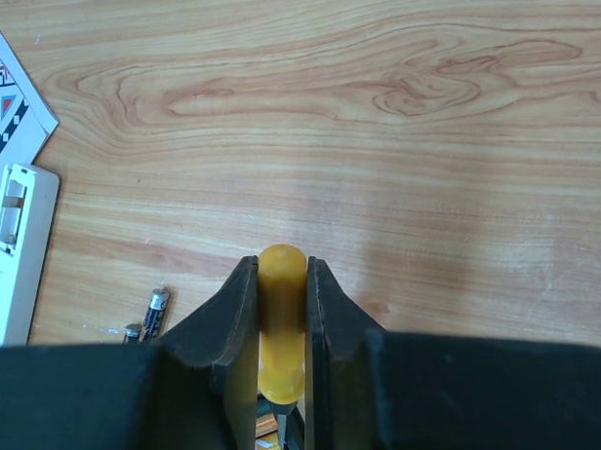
Input: Of the point at (41, 386) and the point at (399, 203), which has the smaller depth? Answer in JSON.
Output: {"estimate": "point at (41, 386)"}
Input: Roughly how far is the point at (327, 133) from the point at (266, 153) in the actual scene in cm? Answer in JSON.
Output: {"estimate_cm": 3.5}
Input: Okay, how far behind the point at (327, 133) does the point at (194, 239) sit in cm? Answer in JSON.
Output: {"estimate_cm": 3.2}
Input: Tell me how far it is between the point at (399, 203) and the point at (438, 122). (in cm) Answer in JSON.
Output: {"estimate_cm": 4.0}
Input: Depth estimate for the point at (393, 197), please. (in cm) Answer in JSON.
Output: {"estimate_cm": 19.7}
Input: The point at (266, 153) closer than the point at (438, 122)? Answer in JSON.
Output: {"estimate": false}
